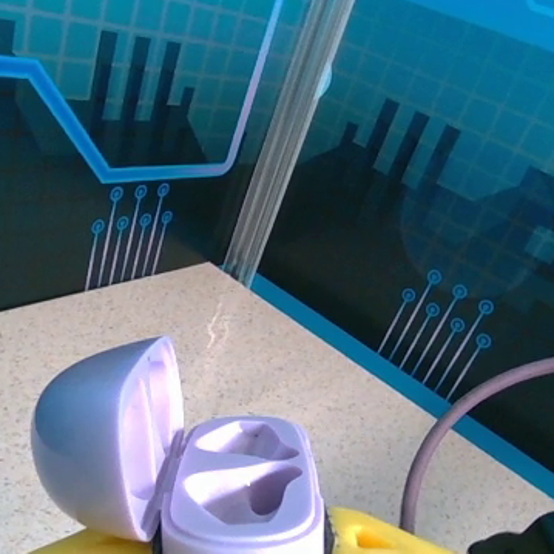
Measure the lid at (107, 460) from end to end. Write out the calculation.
True span ≈ 2.6 cm
Edge pixels: (107, 351), (107, 533)
Apparent span = 533 - 351 = 182 px
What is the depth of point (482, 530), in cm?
58.7
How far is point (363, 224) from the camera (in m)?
0.810
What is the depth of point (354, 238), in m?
0.824
